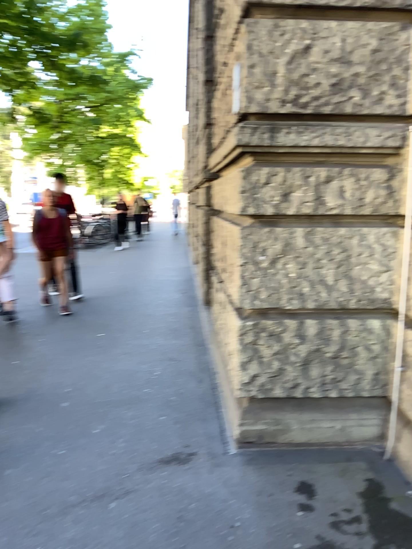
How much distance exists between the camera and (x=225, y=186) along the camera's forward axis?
2430 mm

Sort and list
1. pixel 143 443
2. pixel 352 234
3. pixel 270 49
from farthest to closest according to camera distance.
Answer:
pixel 143 443 > pixel 352 234 > pixel 270 49

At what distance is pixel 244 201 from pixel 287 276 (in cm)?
47

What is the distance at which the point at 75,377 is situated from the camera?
356 cm

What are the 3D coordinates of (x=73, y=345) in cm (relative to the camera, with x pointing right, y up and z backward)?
(-127, -68, -432)

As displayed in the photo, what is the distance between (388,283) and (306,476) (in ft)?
3.61

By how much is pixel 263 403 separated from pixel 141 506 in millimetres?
860

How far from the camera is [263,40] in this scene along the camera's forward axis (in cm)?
226

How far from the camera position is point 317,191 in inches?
93.6

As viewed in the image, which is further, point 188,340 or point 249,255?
point 188,340

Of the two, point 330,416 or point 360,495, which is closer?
point 360,495

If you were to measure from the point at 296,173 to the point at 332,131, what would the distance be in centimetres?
28

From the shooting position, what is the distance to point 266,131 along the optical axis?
2.31 metres

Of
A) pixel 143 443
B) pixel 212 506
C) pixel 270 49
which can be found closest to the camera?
pixel 212 506

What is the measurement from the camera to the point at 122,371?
370 cm

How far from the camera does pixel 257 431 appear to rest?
2578 millimetres

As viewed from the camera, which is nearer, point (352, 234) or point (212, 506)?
point (212, 506)

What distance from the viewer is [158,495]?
85.2 inches

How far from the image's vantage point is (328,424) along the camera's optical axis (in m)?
2.61

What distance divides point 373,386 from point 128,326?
9.83 feet

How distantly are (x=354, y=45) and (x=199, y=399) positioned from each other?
2.35m

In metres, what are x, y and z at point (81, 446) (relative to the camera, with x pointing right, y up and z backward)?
(-0.71, -0.98, -2.57)

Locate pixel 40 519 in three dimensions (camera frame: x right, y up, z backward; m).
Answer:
(-0.73, -1.08, -2.00)
